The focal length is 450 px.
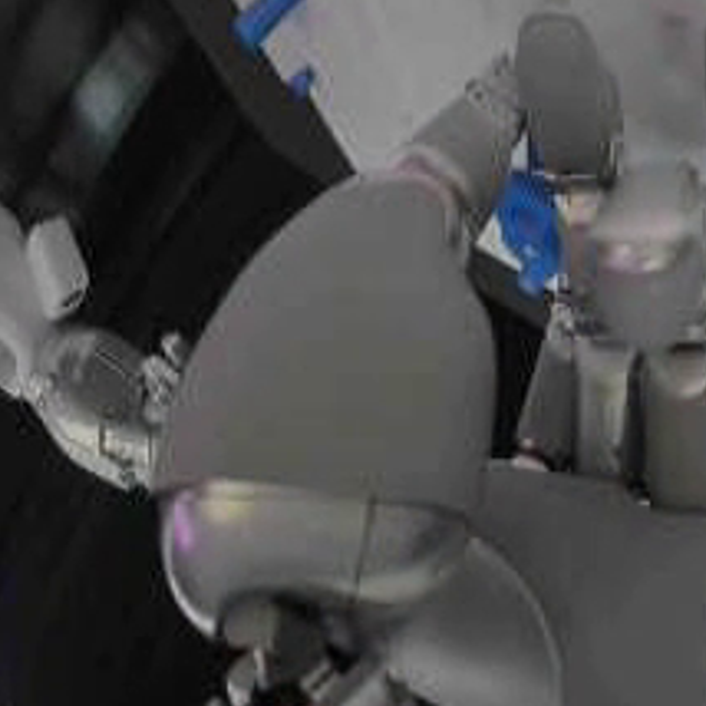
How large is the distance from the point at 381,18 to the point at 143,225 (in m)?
1.426

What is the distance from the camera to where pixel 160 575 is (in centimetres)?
95.6

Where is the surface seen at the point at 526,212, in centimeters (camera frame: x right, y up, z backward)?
(8.1, 5.2, -19.7)

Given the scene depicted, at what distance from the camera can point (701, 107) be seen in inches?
3.42

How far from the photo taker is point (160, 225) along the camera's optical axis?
1443 millimetres

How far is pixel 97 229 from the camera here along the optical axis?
131.0 cm

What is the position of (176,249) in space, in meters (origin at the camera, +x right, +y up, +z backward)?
(-0.587, 0.241, -1.453)

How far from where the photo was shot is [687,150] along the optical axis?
0.102 meters

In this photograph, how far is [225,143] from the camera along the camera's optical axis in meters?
1.470

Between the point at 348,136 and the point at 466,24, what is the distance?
0.701ft

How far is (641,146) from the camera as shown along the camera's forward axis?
4.58 inches

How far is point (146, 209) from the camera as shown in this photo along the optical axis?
1395 mm

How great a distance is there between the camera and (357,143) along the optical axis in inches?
13.39

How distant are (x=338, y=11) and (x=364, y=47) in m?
0.023

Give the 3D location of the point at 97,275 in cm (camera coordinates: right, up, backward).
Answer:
(-83.0, 14.8, -137.6)
